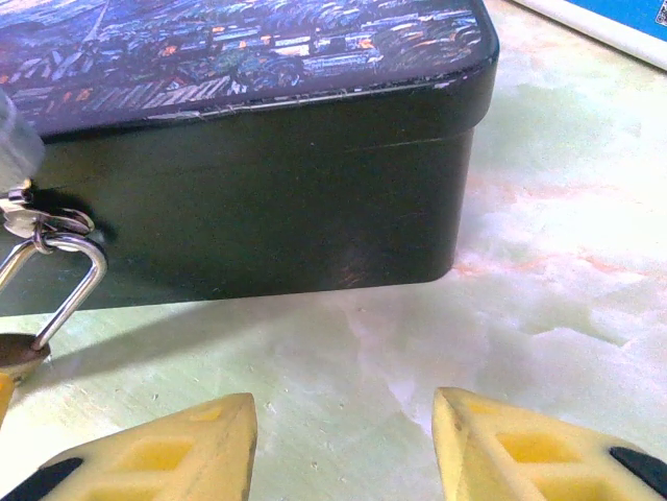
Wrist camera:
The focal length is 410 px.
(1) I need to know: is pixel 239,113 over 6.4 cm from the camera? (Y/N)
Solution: Y.
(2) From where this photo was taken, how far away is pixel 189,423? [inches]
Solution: 3.0 in.
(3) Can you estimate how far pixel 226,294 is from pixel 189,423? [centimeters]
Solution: 8.3 cm.
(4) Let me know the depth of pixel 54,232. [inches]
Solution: 4.5 in.
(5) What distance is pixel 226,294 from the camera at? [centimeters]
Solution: 15.6 cm.
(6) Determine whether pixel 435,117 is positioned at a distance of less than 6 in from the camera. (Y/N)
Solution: Y.
